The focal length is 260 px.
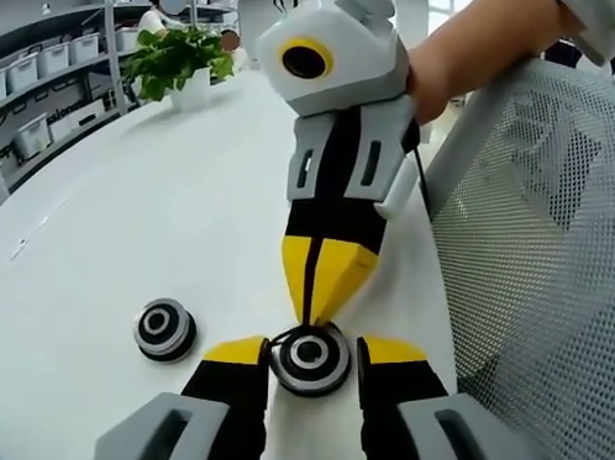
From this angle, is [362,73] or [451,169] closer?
[362,73]

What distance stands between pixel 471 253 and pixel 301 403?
180 millimetres

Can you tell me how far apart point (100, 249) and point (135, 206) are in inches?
3.13

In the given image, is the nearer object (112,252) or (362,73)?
(362,73)

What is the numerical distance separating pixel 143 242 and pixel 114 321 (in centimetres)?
9.4

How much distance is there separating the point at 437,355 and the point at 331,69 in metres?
0.174

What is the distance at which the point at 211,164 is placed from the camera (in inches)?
13.82

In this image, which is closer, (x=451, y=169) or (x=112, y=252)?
(x=112, y=252)

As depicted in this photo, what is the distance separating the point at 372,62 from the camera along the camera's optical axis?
105mm

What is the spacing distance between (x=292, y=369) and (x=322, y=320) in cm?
3.1

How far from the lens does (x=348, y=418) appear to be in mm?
110

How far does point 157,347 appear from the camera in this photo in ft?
0.414

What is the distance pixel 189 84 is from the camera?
646 millimetres

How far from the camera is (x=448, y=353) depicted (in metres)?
0.131

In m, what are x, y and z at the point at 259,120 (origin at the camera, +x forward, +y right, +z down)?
(0.506, -0.102, -0.228)

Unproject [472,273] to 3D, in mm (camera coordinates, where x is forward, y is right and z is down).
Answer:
(185, 137, 38)

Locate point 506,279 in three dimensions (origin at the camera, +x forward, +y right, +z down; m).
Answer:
(0.149, 0.146, 0.039)

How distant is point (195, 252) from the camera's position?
0.703ft

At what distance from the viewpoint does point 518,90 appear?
16.0cm

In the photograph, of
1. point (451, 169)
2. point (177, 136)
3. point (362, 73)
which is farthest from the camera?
point (177, 136)

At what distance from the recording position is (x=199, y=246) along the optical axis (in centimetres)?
22.0

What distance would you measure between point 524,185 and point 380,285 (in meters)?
0.144

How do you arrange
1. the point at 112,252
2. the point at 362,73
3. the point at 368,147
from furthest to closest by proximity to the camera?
the point at 112,252 > the point at 368,147 > the point at 362,73
